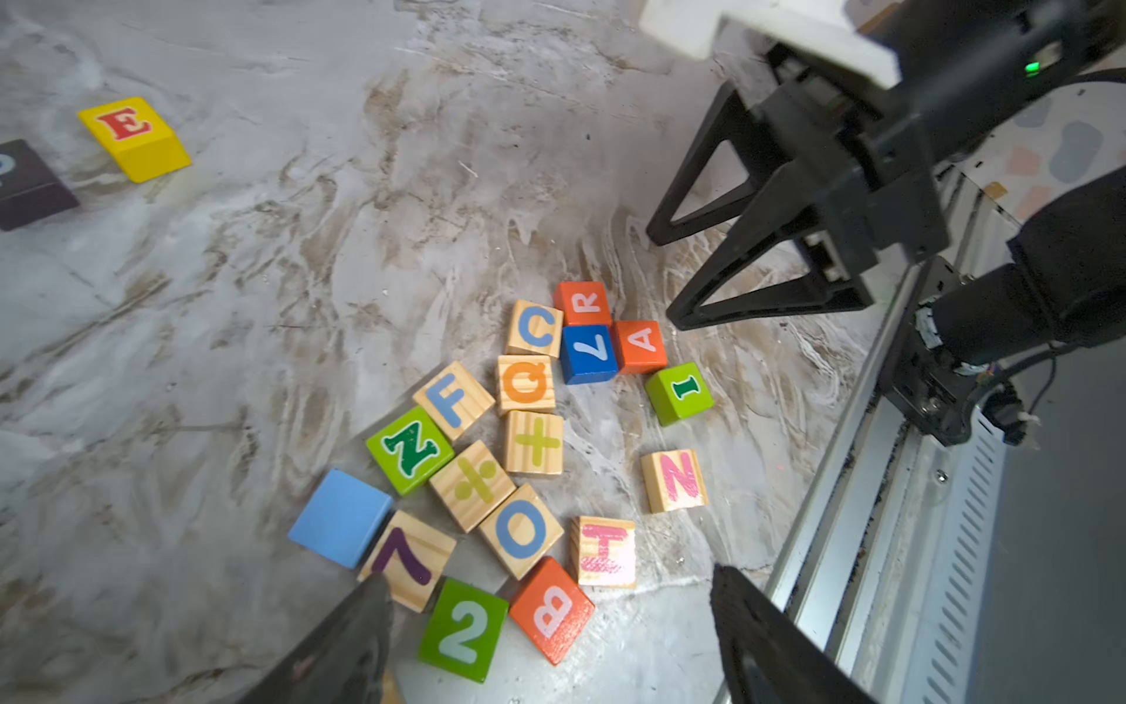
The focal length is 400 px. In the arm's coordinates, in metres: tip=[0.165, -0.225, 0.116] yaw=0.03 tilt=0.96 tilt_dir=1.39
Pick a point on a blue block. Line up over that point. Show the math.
Blue block: pixel (334, 529)
Spot straight below the gripper: (490, 583)
Gap right in the picture ≈ -0.068 m
Gap up in the picture ≈ 0.020 m
Picture right, in the arm's axes = (cos(yaw), sin(yaw)) = (cos(0.03), sin(0.03)) = (1.000, 0.030)
Picture up, in the arm's axes = (-sin(yaw), cos(yaw)) = (-0.030, 1.000)
Move = gap right × picture right + gap up × picture up = -0.068 × (1.000, 0.030) + 0.020 × (-0.030, 1.000) = (-0.069, 0.018) m
Target = tip + move = (0.165, -0.225) + (-0.069, 0.018) = (0.096, -0.207) m
Length of the move = √((-0.069)² + 0.018²) = 0.071 m
Already lined up (within 0.02 m)? 0.071 ≥ 0.02, so no
